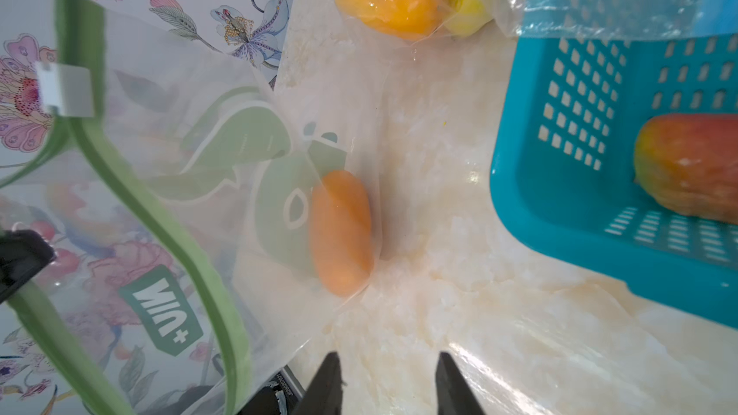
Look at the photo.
gripper pushed 50 mm where it points... still short of the teal basket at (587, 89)? yes
On which side, left or right, of the fingers is the teal basket? Right, as far as I can tell.
Compute the up-down displacement of the teal basket from the gripper's pointing axis in the gripper frame. 70 mm up in the wrist view.
